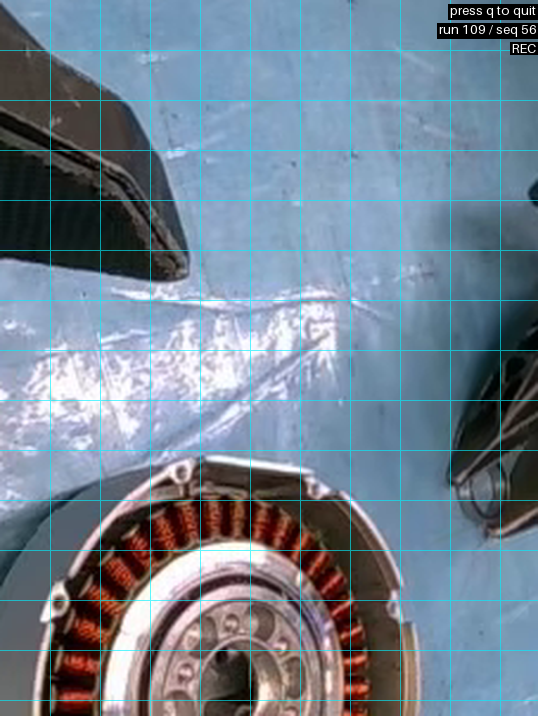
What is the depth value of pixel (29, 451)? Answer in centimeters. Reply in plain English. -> About 18.6 centimetres from the camera.
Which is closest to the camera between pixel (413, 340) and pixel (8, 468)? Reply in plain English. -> Closer: pixel (8, 468)
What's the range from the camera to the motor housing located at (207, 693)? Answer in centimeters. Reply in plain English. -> Roughly 18.5 centimetres from the viewpoint.
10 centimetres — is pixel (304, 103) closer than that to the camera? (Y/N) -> N
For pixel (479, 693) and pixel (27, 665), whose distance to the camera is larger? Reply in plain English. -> Pixel (479, 693) is further.
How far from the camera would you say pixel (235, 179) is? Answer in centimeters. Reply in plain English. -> Pixel (235, 179) sits about 23.4 centimetres away.
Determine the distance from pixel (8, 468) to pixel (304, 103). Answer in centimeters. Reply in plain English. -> My estimate is 12.9 centimetres.
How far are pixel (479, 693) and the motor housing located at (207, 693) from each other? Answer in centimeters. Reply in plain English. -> Straight line: 11.0 centimetres.
